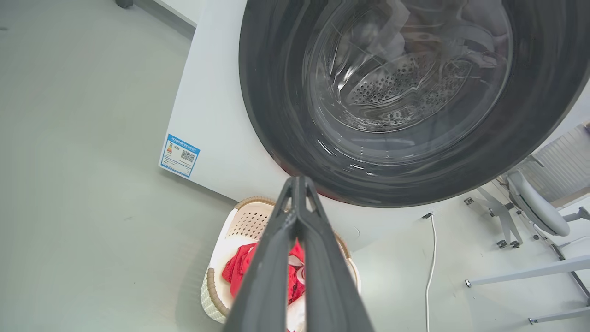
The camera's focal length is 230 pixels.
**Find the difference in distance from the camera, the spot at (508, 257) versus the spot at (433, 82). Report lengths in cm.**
122.3

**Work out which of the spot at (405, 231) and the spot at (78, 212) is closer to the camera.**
spot at (78, 212)

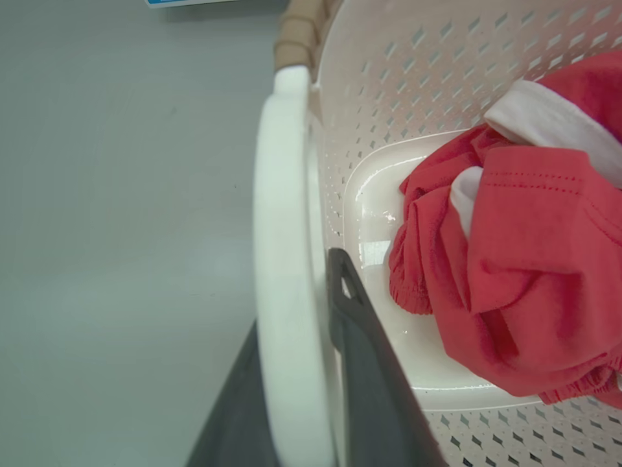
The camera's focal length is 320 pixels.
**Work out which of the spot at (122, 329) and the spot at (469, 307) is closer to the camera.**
spot at (469, 307)

